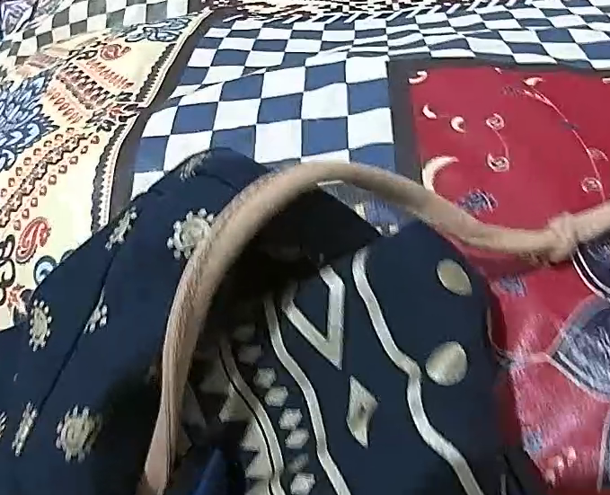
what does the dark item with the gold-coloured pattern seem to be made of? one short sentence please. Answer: it seems to be made of fabric.
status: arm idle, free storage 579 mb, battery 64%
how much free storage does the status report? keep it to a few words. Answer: 579 mb
I'd like the distance from the camera to the point at <514, 360>. (Unit: cm) Answer: Roughly 11.6 centimetres from the viewpoint.
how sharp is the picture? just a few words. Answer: a bit soft and grainy
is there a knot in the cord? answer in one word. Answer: yes
